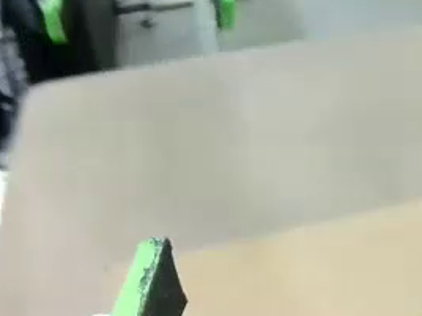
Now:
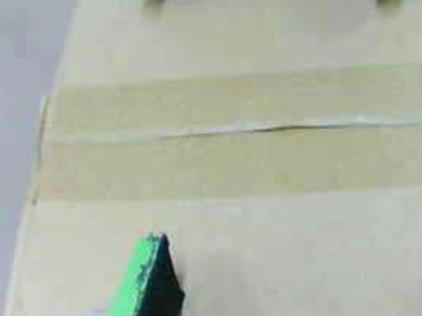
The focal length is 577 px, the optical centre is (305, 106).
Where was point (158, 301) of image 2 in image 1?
on the gripper
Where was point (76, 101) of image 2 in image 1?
out of view
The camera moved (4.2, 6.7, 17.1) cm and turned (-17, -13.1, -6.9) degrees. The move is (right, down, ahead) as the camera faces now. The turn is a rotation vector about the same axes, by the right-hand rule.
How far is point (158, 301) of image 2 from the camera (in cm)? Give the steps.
Same point in image 1: it moves with the camera, so can't triangulate
Depth by eye ≈ 12.5 cm
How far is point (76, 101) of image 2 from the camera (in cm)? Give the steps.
Same point in image 1: out of view, so can't triangulate
Depth by eye ≈ 20.2 cm
